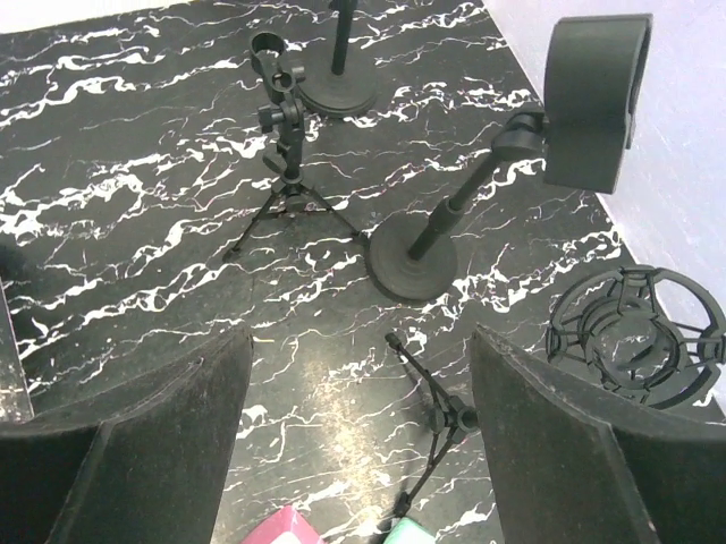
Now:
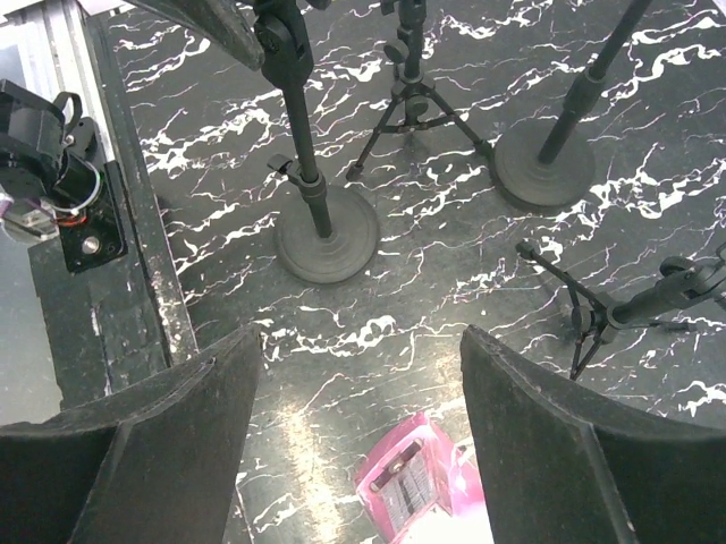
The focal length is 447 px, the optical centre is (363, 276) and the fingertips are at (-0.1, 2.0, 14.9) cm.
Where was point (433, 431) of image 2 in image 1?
[300, 524]
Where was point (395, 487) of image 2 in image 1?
out of view
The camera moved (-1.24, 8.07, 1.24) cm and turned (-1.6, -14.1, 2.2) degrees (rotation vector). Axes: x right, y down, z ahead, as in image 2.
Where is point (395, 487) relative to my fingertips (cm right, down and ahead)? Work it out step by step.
In image 1: out of view, so can't triangulate
Depth ≈ 32.3 cm
Right of the camera ≈ 2.3 cm
Down from the camera ≈ 15.4 cm
From the fingertips = (right, down, depth) − fingertips = (2.3, 15.4, 32.3) − (-0.1, 2.0, 14.9) = (2.4, 13.4, 17.4) cm
Is that point where the fingertips would close? no
